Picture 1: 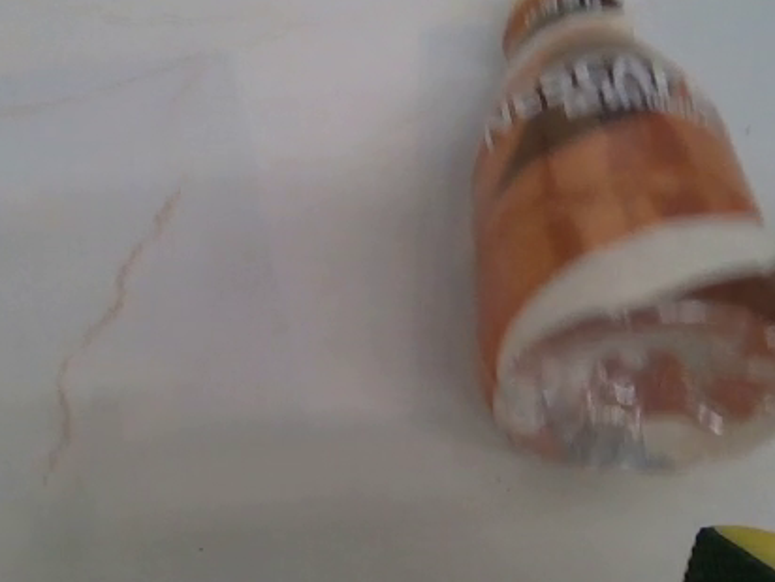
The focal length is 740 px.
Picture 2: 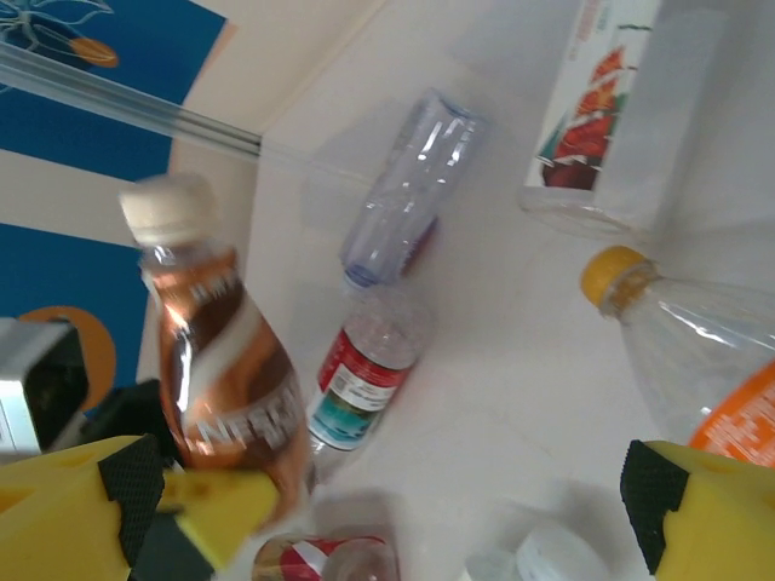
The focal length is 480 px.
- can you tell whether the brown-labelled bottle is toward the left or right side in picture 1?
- right
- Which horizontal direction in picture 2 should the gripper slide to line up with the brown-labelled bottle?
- left
